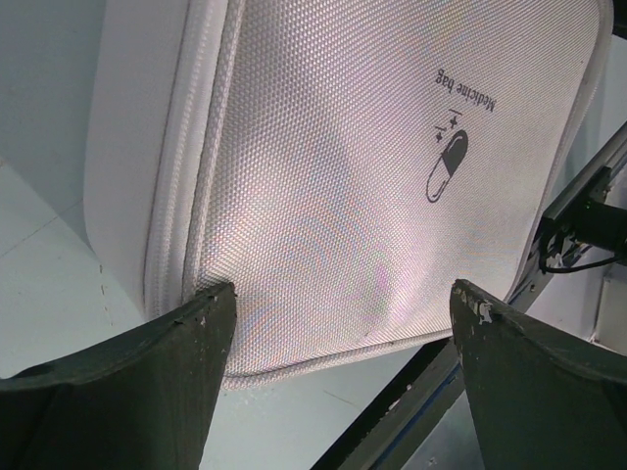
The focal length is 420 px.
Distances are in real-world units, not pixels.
Question: What is the Euclidean distance between the point at 511,114 and the point at 573,354? Reply in plain English.
Answer: Going straight from the point at 511,114 to the point at 573,354 covers 6.9 inches.

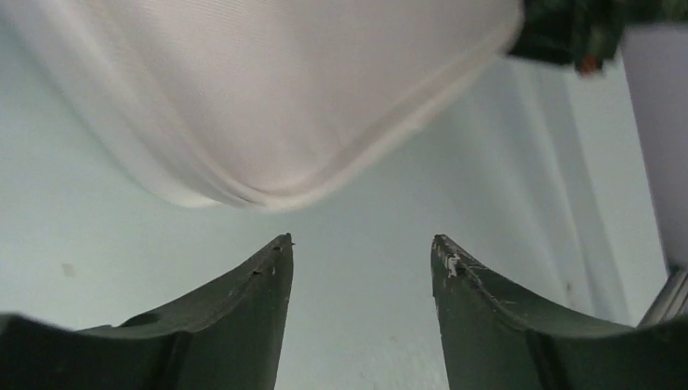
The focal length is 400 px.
Question: What is the Euclidean distance between the point at 430,58 and the point at 582,242? Reply in plain English.
Answer: Going straight from the point at 430,58 to the point at 582,242 covers 15.2 inches.

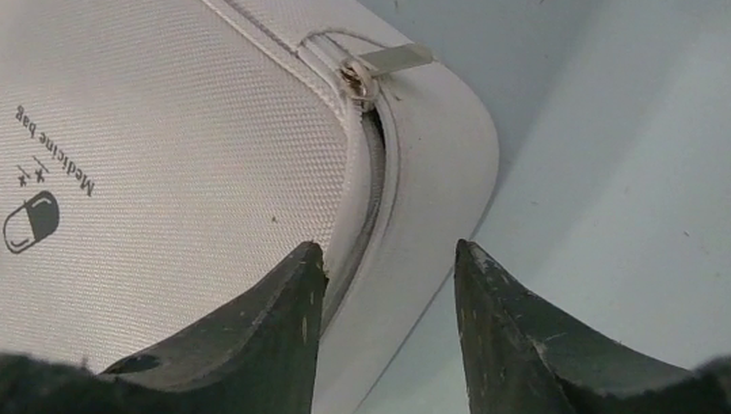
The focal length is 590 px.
Question: What is the Euclidean distance between the point at 18,327 and the point at 693,21? Reply in plain English.
Answer: Going straight from the point at 18,327 to the point at 693,21 covers 10.9 inches.

